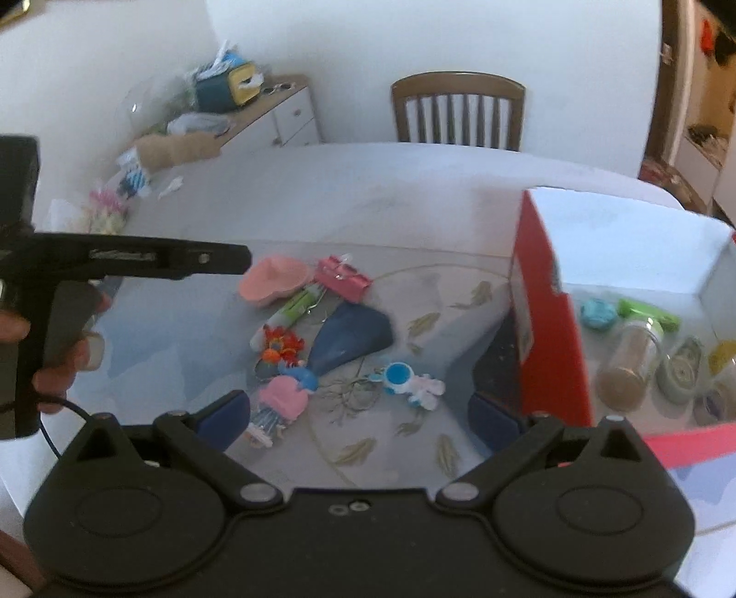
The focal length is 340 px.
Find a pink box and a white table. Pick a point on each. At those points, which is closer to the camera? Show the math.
Pink box: pixel (343, 278), depth ≈ 32.4 cm
White table: pixel (350, 193), depth ≈ 47.3 cm
Comparison: 32.4 < 47.3
Closer: pink box
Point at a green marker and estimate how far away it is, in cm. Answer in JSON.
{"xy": [295, 308], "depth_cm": 32.3}
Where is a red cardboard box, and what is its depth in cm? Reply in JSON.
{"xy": [536, 295], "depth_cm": 22.6}
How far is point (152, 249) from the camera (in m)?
0.148
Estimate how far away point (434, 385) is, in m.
0.256
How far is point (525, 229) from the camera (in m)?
0.251
